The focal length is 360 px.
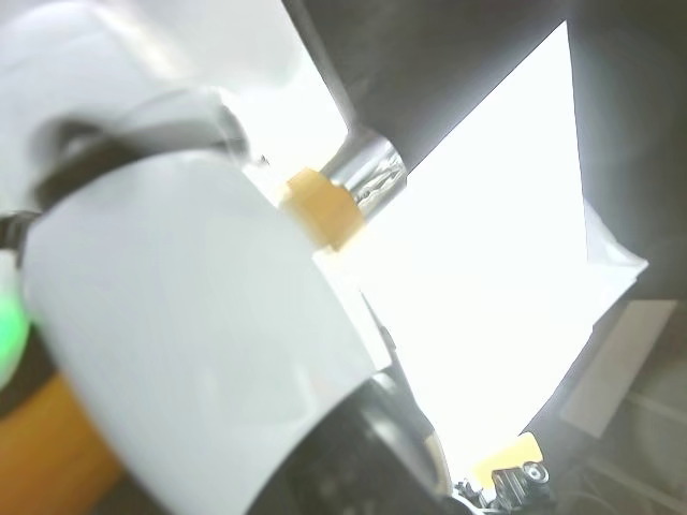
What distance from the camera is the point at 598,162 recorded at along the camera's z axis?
0.51 meters

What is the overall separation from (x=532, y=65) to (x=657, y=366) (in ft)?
7.22

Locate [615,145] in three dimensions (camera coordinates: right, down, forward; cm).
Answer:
(36.2, -20.1, 48.4)

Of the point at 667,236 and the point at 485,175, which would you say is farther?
the point at 667,236

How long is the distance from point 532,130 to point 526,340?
31.9 cm

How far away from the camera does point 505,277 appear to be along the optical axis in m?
0.49

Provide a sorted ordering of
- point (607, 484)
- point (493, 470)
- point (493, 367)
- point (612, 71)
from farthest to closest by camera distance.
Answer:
point (607, 484) > point (493, 367) > point (612, 71) > point (493, 470)

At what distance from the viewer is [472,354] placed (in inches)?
19.91

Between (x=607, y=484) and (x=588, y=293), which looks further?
(x=607, y=484)

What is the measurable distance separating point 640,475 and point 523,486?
6.943 feet

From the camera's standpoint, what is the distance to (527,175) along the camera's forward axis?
17.39 inches

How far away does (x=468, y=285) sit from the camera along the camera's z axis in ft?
1.49

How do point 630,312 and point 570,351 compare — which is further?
point 630,312

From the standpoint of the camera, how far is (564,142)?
17.73 inches

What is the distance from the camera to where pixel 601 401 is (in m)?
1.88

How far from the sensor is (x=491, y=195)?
0.42m

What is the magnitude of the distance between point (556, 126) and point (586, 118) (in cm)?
6.7

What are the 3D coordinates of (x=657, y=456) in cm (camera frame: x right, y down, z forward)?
(153.5, 85.8, 176.4)

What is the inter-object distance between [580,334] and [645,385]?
171.7 centimetres

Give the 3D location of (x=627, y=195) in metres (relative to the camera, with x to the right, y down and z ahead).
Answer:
(0.427, -0.148, 0.548)

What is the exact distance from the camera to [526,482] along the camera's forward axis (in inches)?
11.43

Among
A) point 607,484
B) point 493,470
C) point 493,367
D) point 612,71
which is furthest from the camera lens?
point 607,484

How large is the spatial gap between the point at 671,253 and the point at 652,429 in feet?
5.62
